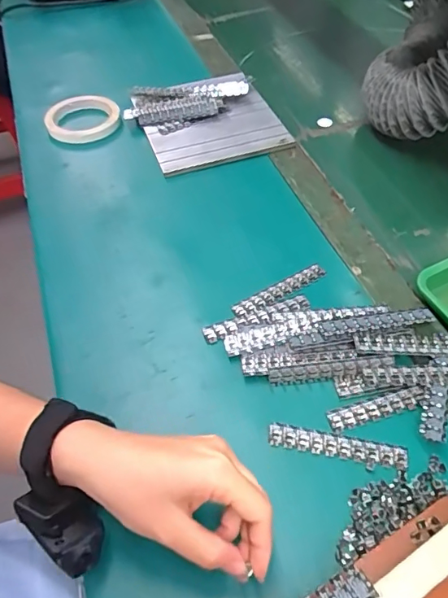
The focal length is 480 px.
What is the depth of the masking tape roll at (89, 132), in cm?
67.5
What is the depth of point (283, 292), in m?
0.479
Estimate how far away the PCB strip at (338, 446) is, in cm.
37.9
